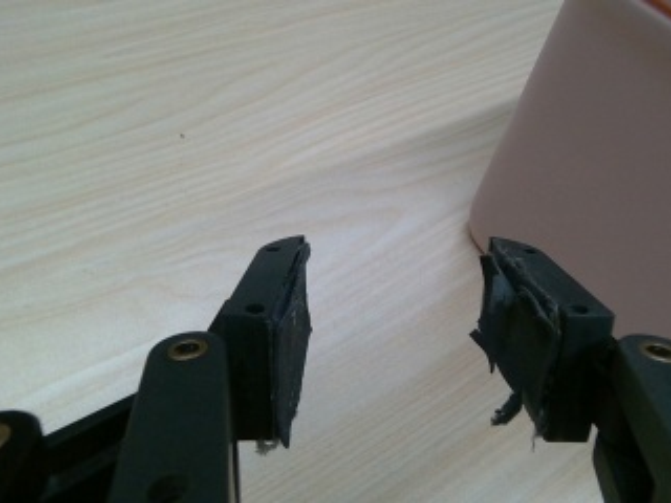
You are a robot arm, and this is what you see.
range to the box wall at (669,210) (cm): 12
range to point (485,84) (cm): 30
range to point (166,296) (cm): 20
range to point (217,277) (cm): 20
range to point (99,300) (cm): 19
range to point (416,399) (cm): 18
